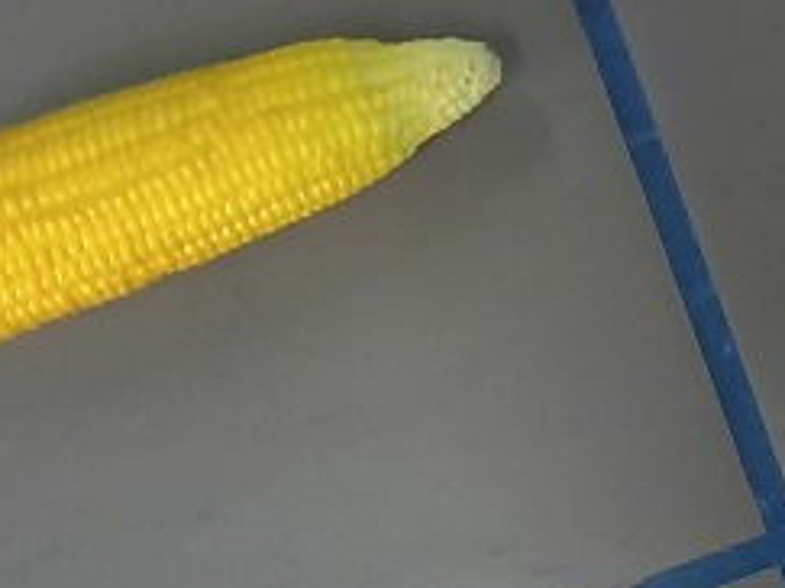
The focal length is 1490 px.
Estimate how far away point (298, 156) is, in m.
0.389
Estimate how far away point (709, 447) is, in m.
0.424
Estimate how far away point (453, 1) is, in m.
0.422
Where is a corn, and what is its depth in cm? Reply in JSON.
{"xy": [153, 198], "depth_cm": 38.7}
